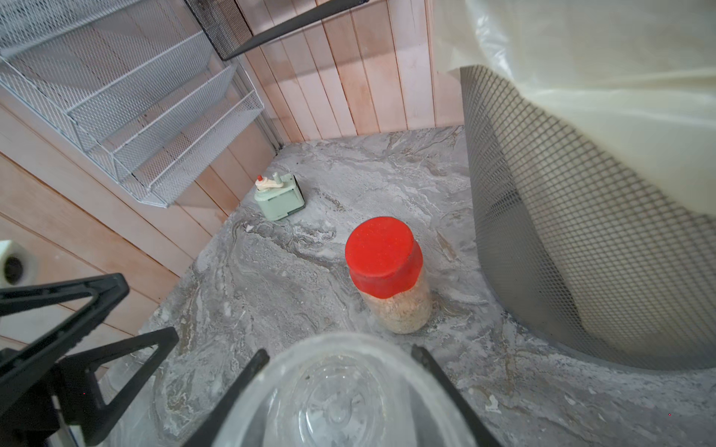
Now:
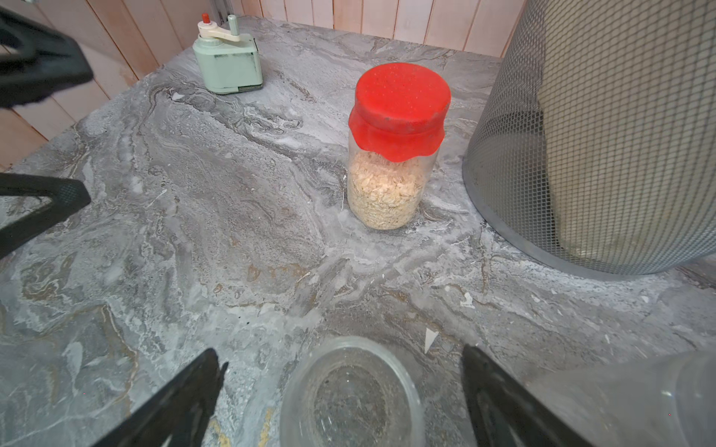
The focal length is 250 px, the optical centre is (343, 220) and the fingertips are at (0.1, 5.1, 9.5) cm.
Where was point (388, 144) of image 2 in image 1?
[374, 290]
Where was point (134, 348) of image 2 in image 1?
out of view
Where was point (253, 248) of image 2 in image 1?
[304, 358]
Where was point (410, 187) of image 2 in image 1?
[410, 304]
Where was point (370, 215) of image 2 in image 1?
[387, 325]
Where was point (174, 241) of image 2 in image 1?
[251, 355]
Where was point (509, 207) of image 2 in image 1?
[525, 297]
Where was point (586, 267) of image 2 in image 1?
[627, 362]
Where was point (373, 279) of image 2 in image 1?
[400, 383]
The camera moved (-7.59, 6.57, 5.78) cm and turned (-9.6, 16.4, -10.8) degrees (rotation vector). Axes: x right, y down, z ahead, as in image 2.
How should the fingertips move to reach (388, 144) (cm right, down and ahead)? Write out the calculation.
In image 1: (374, 290)
Lens distortion: small, but non-square pixels can throw off triangulation
Depth by eye ~ 17.0 cm
Right of the camera ~ 3.1 cm
Down from the camera ~ -4.8 cm
From the fingertips = (right, down, depth) - fingertips = (3.1, -4.8, 17.0) - (0.1, 5.1, 9.5) = (3.0, -9.9, 7.5) cm
If I closed now, would that point be between the fingertips? no
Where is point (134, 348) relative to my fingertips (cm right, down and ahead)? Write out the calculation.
In image 1: out of view, so can't triangulate
Depth by eye ~ 21.2 cm
Right of the camera ~ -17.7 cm
Down from the camera ~ 10.2 cm
From the fingertips = (right, down, depth) - fingertips = (-17.7, 10.2, 21.2) - (0.1, 5.1, 9.5) = (-17.8, 5.1, 11.7) cm
If I closed now, would that point be between the fingertips? no
